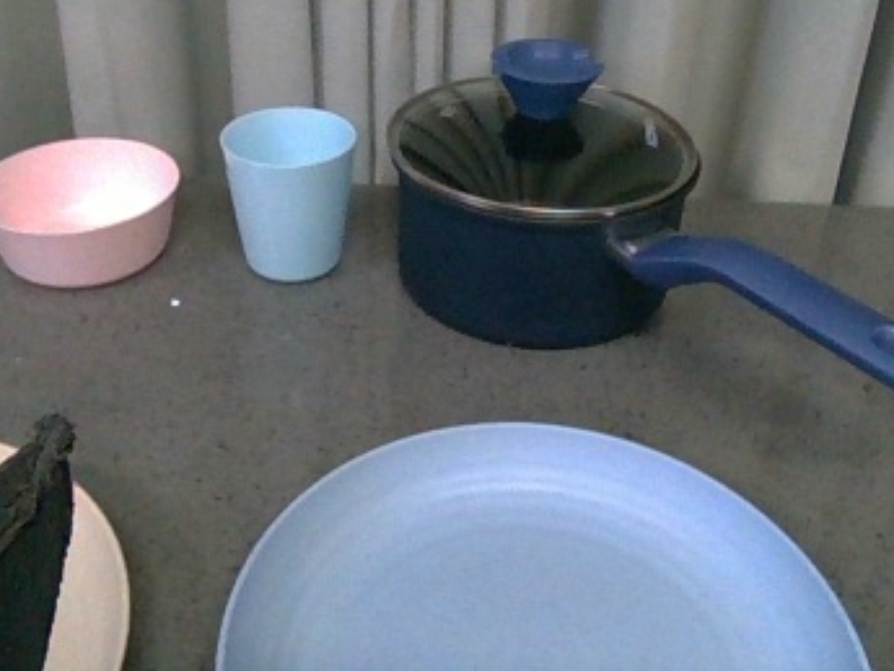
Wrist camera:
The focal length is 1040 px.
Q1. Which way should the end effector shift to line up with the light blue plate @ [524, 636], left or right?
A1. Right.

Q2. In the wrist cam, what up/down offset separates the end effector's pointing axis from the light blue plate @ [524, 636]? (in millimeters)
A2. 255 millimetres down.

Q3. Along the gripper's pointing direction, would the light blue plate @ [524, 636] lie beyond a 80 millimetres advance?
A3. Yes.

